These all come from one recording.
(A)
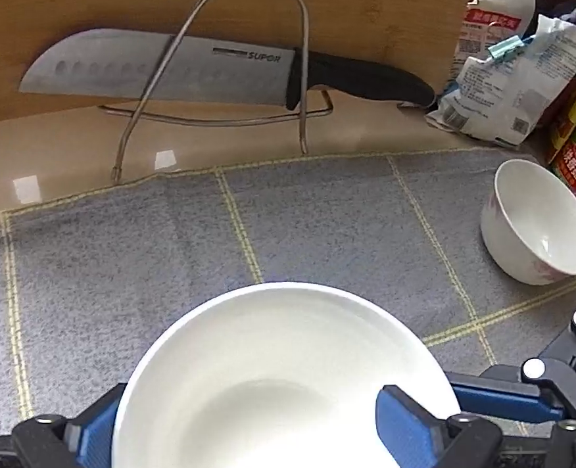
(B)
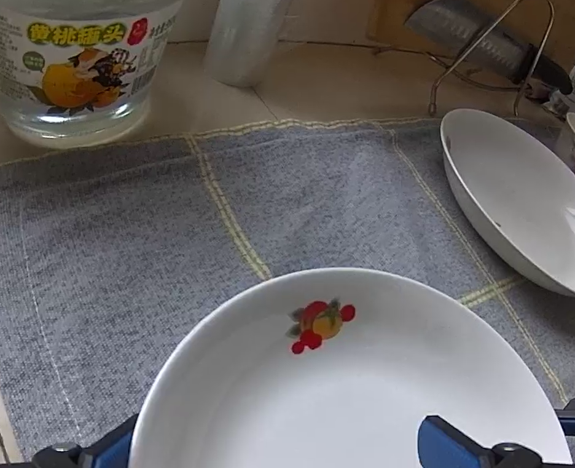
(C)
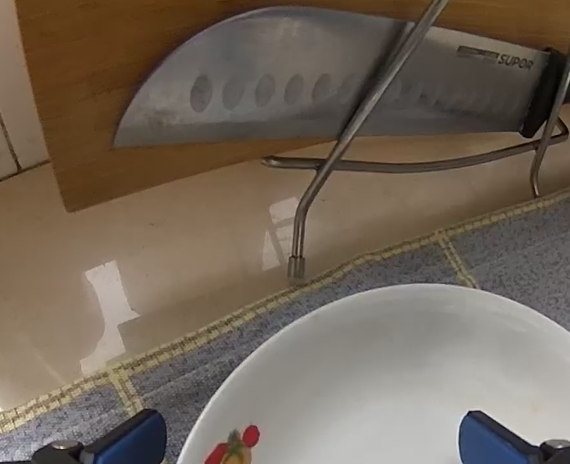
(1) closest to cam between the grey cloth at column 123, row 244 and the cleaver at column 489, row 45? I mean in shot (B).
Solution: grey cloth
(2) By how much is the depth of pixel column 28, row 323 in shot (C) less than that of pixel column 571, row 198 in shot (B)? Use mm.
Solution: 172
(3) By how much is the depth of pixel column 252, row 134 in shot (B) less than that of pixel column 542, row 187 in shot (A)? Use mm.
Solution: 117
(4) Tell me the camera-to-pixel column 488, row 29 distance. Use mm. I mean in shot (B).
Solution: 347
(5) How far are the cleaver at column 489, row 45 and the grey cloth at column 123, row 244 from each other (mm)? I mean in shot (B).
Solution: 360
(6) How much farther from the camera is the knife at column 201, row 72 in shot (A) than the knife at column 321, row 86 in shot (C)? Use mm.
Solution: 146
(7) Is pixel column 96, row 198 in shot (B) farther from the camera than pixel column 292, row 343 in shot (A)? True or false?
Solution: True.
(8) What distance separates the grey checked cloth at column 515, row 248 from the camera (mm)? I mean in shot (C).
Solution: 225
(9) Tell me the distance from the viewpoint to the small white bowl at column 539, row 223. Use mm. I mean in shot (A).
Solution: 401
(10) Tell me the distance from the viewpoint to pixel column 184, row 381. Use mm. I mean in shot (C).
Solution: 168
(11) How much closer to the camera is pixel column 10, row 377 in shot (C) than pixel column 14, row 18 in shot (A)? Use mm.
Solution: 67
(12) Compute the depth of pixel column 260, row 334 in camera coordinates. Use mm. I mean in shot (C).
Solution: 183
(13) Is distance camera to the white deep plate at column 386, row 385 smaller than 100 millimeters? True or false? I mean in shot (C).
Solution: False.
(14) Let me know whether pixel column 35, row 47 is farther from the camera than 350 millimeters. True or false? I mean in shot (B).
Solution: False.
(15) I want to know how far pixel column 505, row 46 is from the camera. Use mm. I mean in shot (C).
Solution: 168
